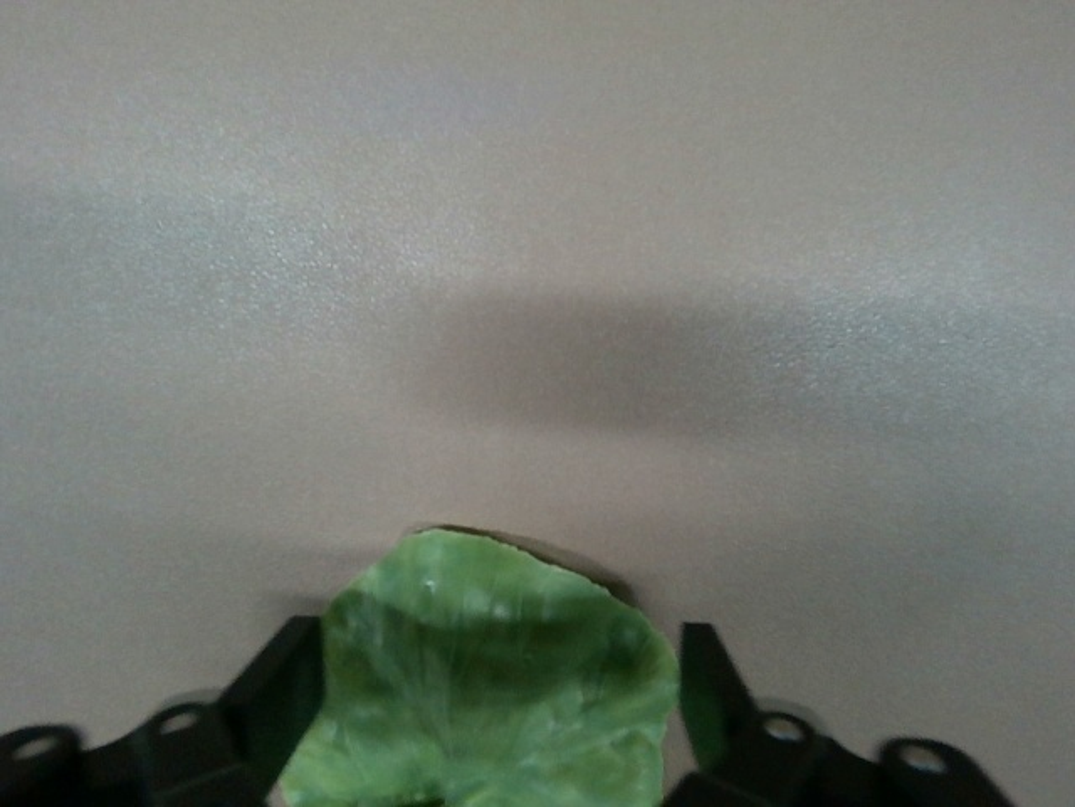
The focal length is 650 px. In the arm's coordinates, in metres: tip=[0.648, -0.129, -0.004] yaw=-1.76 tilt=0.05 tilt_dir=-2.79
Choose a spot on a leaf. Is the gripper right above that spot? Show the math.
Leaf: at (487, 688)
Spot straight below the gripper: (501, 657)
Gap right in the image ≈ -0.003 m
Gap up in the image ≈ 0.000 m
Image right, in the arm's axes = (cos(yaw), sin(yaw)) = (cos(-1.76), sin(-1.76)) = (-0.188, -0.982)
Image up, in the arm's axes = (-sin(yaw), cos(yaw)) = (0.982, -0.188)
Move = gap right · image right + gap up · image up = -0.003 · (-0.188, -0.982) + 0.000 · (0.982, -0.188) = (0.001, 0.003) m
New position = tip + move = (0.648, -0.129) + (0.001, 0.003) = (0.649, -0.126) m
Distance to move = √(0.001² + 0.003²) = 0.003 m
Lined up (within 0.02 m)? 0.003 < 0.02, so yes
